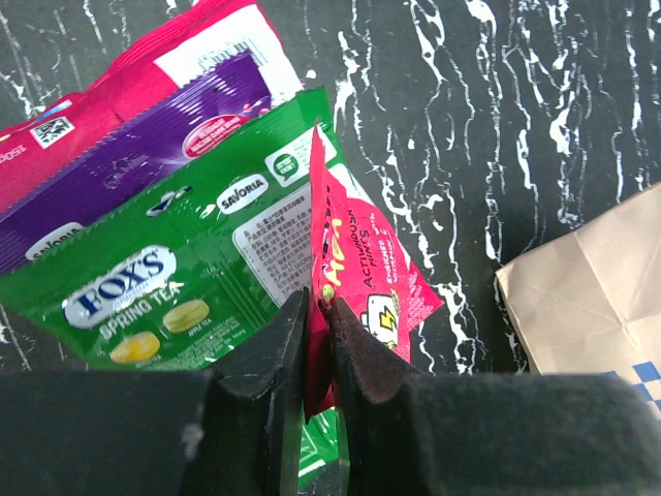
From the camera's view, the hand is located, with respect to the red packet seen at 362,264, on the left.
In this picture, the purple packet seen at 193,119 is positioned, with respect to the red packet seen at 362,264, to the left.
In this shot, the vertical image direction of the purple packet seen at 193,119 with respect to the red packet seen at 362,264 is up.
